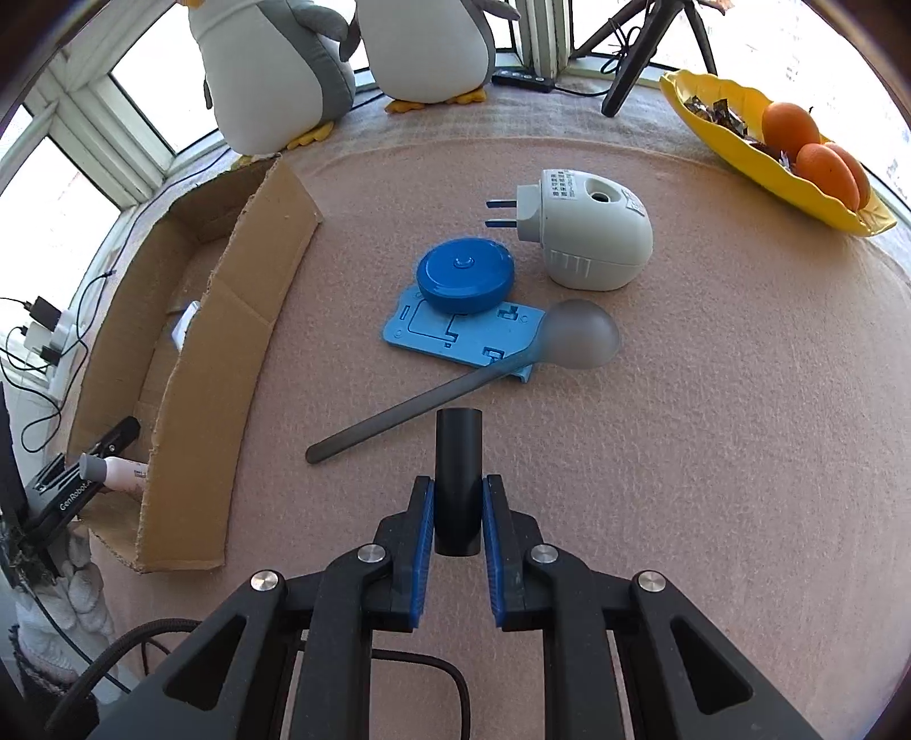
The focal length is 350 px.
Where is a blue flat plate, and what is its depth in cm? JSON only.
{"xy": [461, 336], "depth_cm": 16.8}
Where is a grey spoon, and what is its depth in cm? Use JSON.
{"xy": [455, 387], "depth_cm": 15.7}
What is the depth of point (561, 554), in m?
0.077
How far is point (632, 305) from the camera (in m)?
0.163
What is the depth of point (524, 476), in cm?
14.8
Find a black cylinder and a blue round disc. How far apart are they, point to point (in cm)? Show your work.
Black cylinder: at (456, 456), depth ≈ 11.6 cm
Blue round disc: at (464, 274), depth ≈ 16.5 cm
Gap in the image plane ≈ 7.9 cm
Depth gap = 16.5 - 11.6 = 4.9 cm
Distance = √(gap in the image plane² + depth gap²) = √(7.9² + 4.9²) = 9.3 cm
